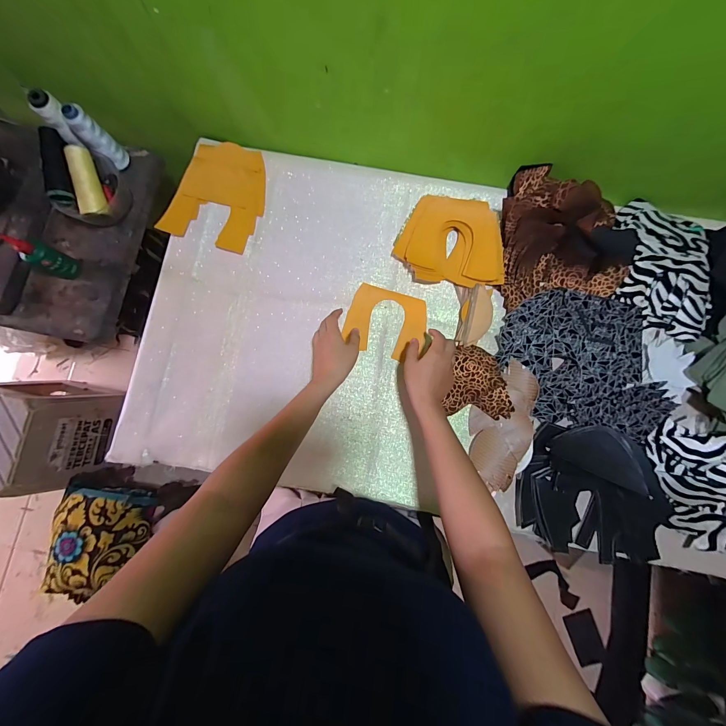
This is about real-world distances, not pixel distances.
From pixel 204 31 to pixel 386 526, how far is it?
716mm

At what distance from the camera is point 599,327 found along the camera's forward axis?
0.560 meters

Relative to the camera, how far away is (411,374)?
0.484 m

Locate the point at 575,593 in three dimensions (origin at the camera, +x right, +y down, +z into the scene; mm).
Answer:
(779, 842, 1195)

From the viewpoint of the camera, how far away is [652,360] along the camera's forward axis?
553 millimetres

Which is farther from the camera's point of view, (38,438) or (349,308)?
(38,438)

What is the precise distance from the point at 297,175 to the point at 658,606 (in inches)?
59.88

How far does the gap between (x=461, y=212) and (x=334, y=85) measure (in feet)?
0.921

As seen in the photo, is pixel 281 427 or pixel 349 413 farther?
pixel 349 413

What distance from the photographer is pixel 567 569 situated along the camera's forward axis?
117.6cm

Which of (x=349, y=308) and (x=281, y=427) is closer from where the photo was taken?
(x=281, y=427)

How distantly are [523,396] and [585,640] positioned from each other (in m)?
1.233

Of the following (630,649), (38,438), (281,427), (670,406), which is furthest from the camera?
(630,649)

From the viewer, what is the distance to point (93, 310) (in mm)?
595

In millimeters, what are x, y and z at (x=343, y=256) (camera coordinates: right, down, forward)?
(-36, -197, 606)

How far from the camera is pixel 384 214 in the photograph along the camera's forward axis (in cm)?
61.3

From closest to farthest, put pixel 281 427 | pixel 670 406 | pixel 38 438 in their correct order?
pixel 281 427 → pixel 670 406 → pixel 38 438

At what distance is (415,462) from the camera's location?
55.7cm

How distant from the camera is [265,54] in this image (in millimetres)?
471

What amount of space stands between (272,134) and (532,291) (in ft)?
1.817

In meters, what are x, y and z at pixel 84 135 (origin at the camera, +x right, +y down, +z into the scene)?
(-0.474, -0.388, 0.555)

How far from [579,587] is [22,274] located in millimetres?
1832

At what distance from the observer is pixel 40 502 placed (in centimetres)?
127.1
